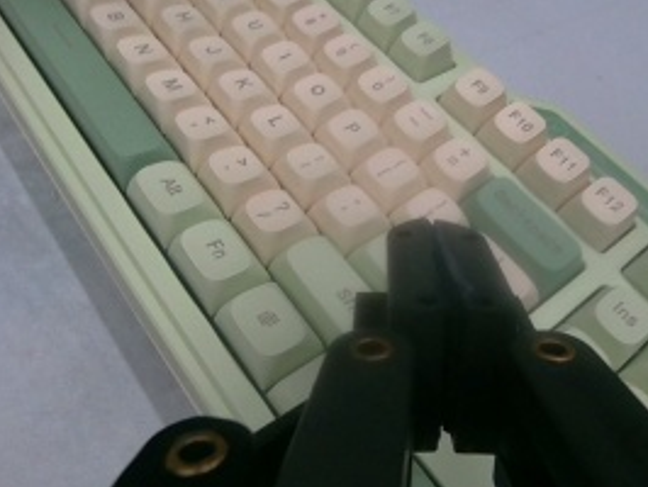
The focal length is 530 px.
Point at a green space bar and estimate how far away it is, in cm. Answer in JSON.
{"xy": [125, 140], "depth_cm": 14.7}
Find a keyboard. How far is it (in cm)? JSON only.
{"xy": [261, 118], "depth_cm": 16.0}
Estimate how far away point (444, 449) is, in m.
0.11
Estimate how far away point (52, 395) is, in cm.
13.2
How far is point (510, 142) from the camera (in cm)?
16.8
